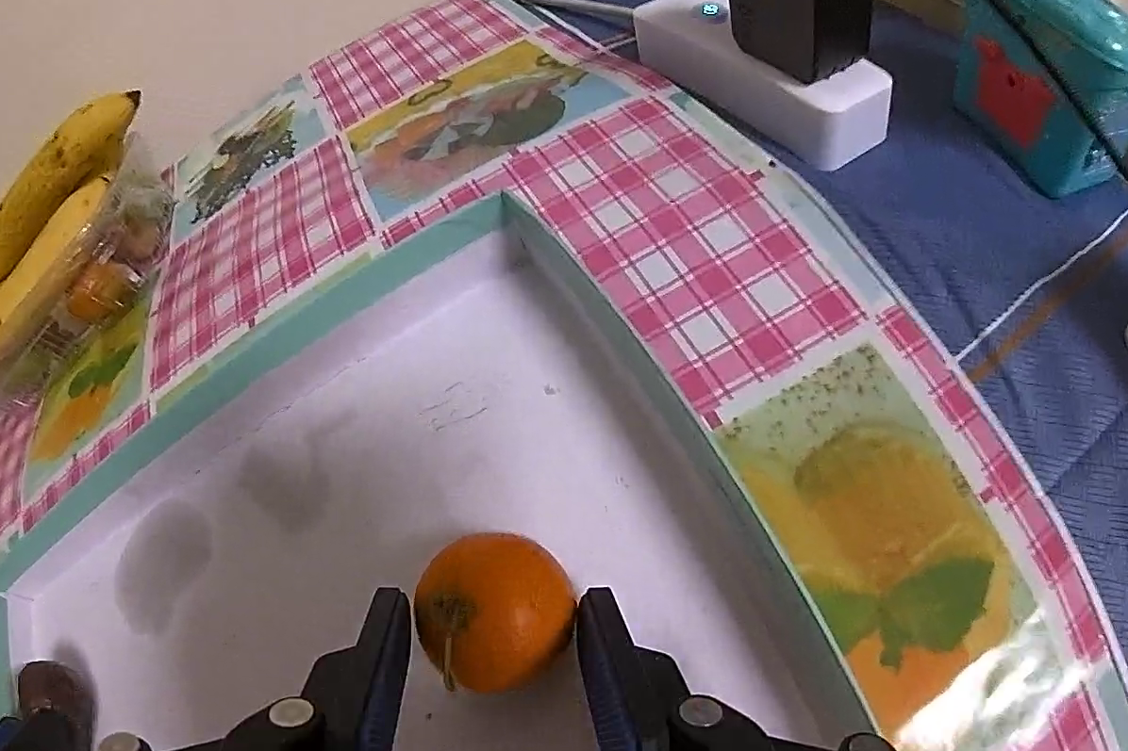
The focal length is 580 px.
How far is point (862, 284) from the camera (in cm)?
14.2
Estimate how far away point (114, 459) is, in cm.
18.3
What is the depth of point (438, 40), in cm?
28.1
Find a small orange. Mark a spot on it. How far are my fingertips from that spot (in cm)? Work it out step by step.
Where the fingertips would meet: pixel (492, 615), depth ≈ 12.9 cm
Small orange: pixel (496, 611), depth ≈ 10.6 cm
Ahead = object depth − fingertip depth = 10.6 − 12.9 = -2.3 cm
Right of the fingertips ≈ 0.1 cm
Down from the fingertips ≈ -0.7 cm
Total distance = √(ahead² + right² + down²) = √((-2.3)² + 0.1² + (-0.7)²) = 2.4 cm
